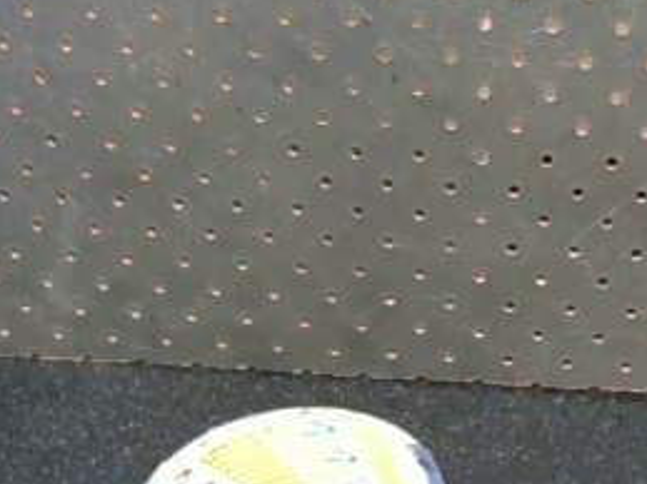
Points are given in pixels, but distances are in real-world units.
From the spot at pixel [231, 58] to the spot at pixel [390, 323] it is 12.6 cm.
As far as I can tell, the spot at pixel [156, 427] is 36.0 cm from the camera.
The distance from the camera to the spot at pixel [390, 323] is 35.8 cm.
